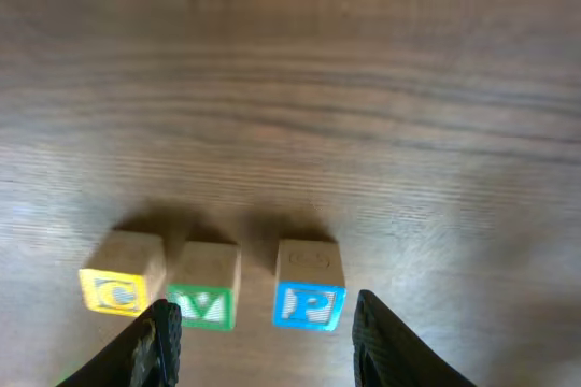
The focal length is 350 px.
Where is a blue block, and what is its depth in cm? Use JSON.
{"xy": [308, 310], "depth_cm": 15.8}
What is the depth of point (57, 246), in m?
0.194
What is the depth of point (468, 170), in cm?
14.7
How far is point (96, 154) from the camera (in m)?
0.160
